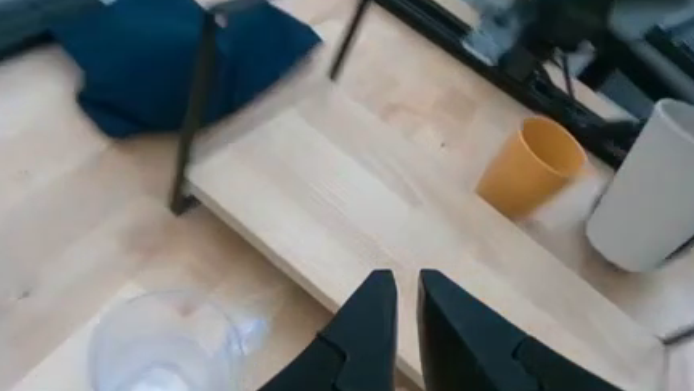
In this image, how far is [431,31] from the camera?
2.423 feet

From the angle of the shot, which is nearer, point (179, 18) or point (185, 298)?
point (185, 298)

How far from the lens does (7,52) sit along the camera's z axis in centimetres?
43.0

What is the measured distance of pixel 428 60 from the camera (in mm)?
704

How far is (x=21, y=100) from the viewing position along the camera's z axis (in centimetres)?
41.4

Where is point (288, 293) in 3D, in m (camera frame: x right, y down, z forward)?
(-0.045, 0.075, 0.400)

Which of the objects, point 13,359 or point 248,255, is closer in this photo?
point 13,359

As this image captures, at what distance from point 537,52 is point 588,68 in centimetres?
33.6

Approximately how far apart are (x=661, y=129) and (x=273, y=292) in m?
0.303

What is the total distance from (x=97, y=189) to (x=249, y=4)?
0.192 meters

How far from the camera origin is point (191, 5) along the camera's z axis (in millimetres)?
486

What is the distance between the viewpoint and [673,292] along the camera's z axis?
59.6cm

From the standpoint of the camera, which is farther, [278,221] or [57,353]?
[278,221]

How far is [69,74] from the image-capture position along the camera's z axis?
448 millimetres

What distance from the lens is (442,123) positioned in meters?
0.623

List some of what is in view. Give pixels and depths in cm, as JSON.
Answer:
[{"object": "small orange cup", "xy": [534, 166], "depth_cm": 46.5}]

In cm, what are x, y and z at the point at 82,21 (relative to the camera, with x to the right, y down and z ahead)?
(-22.5, -14.8, 44.9)

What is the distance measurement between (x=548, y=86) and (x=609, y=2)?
6.42 inches
